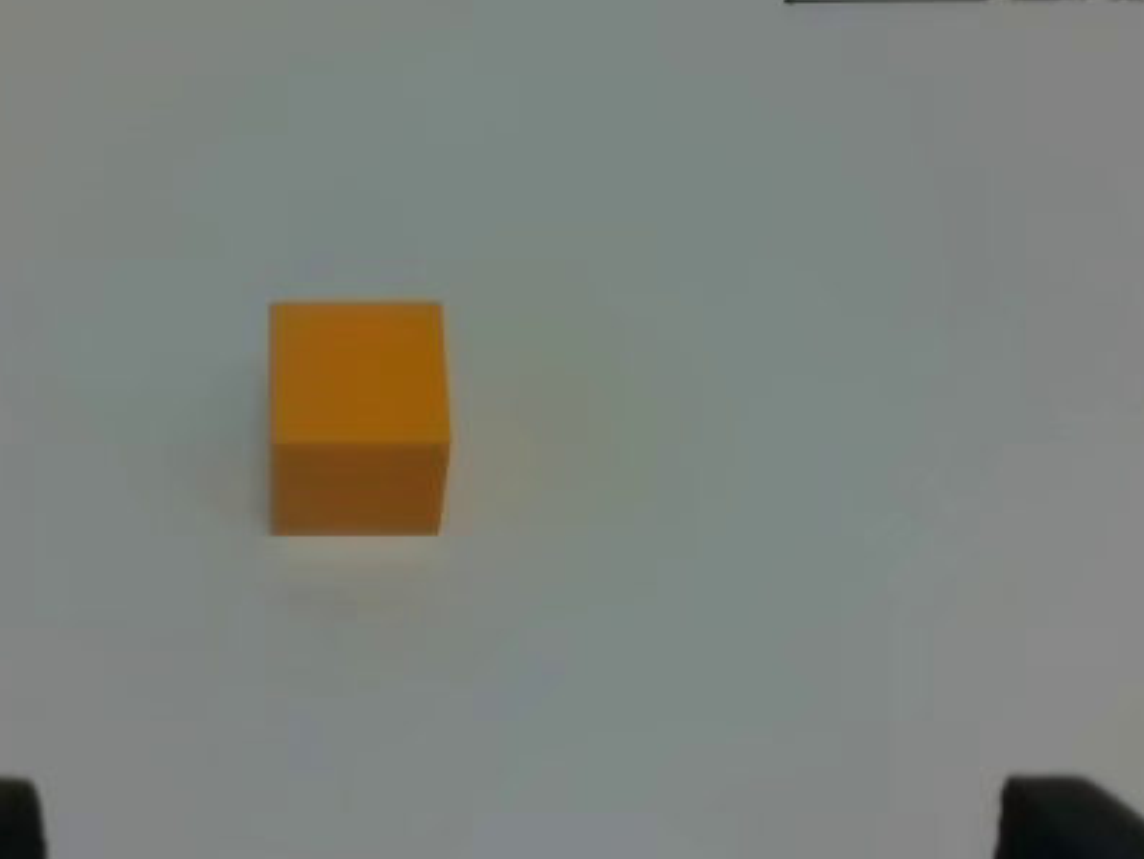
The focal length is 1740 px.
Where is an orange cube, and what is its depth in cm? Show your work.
Location: (361, 439)
Opposite edges: (358, 304), (358, 534)
Apparent span = 534 - 304 = 230 px
Physical span: about 5.3 cm
Distance from the camera = focal length * physical span / apparent span = 1740 * 5.3 / 230 = 40.1 cm
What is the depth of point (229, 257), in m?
0.45
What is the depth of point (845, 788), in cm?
37.1
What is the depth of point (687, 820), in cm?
36.4
